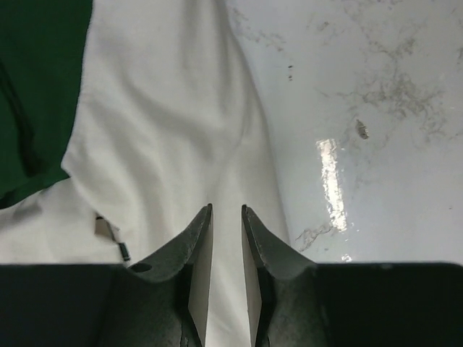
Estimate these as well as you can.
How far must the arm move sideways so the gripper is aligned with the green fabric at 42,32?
About 4.8 in to the left, I think.
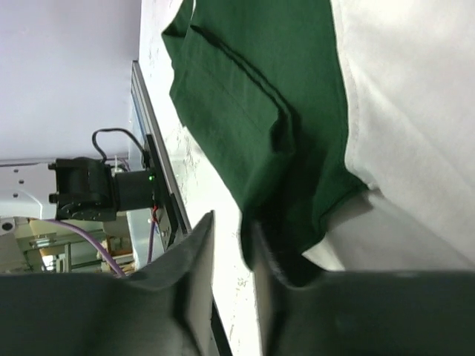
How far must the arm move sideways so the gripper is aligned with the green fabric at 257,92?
About 0.6 in to the right, I think.
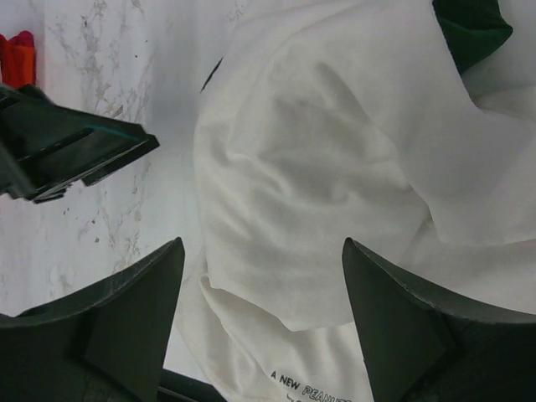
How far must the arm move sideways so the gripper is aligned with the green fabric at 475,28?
About 4.5 in to the right, I think.
